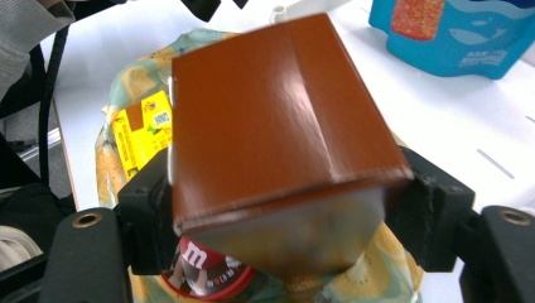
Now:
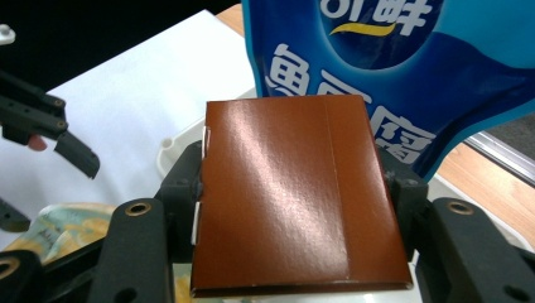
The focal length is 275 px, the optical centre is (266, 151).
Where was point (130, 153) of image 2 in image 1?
[235, 31]
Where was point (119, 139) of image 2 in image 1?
[224, 21]
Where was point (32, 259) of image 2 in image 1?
on the gripper
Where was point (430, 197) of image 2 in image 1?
out of view
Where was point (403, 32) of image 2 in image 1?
out of view
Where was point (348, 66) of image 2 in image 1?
out of view
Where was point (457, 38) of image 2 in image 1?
out of view
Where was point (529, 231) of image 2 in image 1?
out of view
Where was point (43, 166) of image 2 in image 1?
[158, 38]
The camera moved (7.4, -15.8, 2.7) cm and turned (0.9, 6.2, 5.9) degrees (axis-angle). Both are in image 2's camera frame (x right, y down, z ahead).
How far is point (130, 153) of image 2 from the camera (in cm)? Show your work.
Match in image 1: (235, 31)
Lens distortion: small
Without the rotation = (235, 31) rotated by (-0.9, -6.2, -5.9) degrees = (192, 39)
Parallax in y = 39 − 153 = -114 px
Pixels from centre = 39 − 151 = -112 px
Depth = (focal length × move down − pixels from centre × move ahead) ÷ parallax = (275 × (-15.8) − (-112) × 2.7) ÷ (-114) = (-4345 − (-302.4)) ÷ (-114) = -4042.6 ÷ (-114) = 35.5 cm
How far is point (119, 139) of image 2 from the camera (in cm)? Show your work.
Match in image 1: (224, 21)
Lens distortion: small
Without the rotation = (224, 21) rotated by (-0.9, -6.2, -5.9) degrees = (180, 30)
Parallax in y = 30 − 139 = -109 px
Pixels from centre = 30 − 151 = -121 px
Depth = (focal length × move down − pixels from centre × move ahead) ÷ parallax = (275 × (-15.8) − (-121) × 2.7) ÷ (-109) = (-4345 − (-326.7)) ÷ (-109) = -4018.3 ÷ (-109) = 36.9 cm
